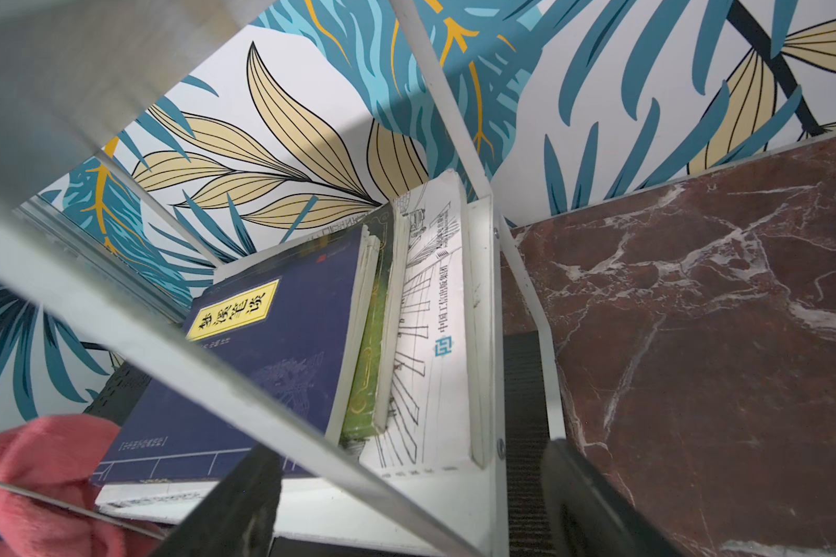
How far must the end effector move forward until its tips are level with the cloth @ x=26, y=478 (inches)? About 3.4 inches, forward only.
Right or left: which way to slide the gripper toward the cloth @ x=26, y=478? Left, I think.
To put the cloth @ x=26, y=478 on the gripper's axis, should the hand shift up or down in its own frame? Go down.
